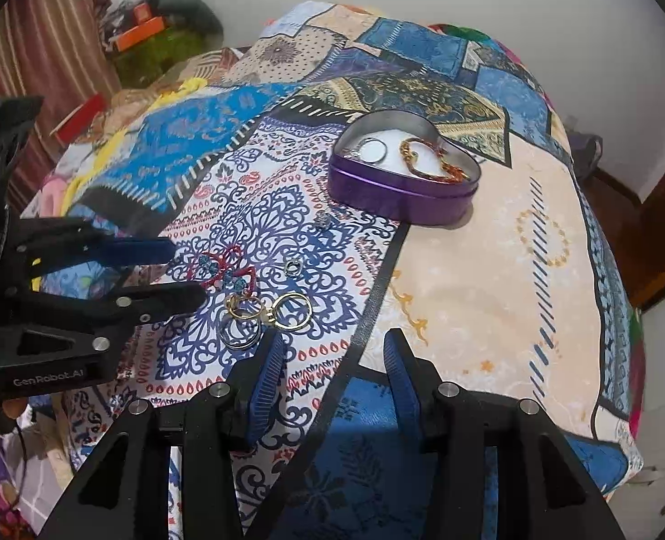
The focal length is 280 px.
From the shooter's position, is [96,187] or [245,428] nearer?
[245,428]

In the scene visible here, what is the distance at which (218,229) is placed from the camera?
7.37 inches

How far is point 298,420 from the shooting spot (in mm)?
102

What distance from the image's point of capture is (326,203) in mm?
182

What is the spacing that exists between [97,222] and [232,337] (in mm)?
196

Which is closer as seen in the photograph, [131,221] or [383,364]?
[383,364]

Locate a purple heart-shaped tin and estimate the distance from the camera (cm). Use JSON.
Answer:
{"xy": [403, 181], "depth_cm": 15.1}

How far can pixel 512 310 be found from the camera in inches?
5.30

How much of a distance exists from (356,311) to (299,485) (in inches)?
3.30

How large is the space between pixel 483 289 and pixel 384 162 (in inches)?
3.92

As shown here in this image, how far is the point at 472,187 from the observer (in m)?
0.15

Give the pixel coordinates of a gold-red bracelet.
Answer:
(430, 159)

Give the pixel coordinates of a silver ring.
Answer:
(371, 150)

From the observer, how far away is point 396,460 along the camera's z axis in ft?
0.28

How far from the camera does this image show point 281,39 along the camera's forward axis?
48.1 cm

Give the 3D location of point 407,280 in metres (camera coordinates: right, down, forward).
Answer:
(0.039, 0.006, 0.142)

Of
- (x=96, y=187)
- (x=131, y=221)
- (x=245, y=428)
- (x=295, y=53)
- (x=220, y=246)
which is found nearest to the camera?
(x=245, y=428)

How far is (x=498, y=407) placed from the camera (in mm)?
68

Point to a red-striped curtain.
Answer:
(31, 59)

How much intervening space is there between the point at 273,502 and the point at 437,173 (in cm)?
20.0

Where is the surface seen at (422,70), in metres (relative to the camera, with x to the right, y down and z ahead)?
(0.194, -0.428, 0.467)
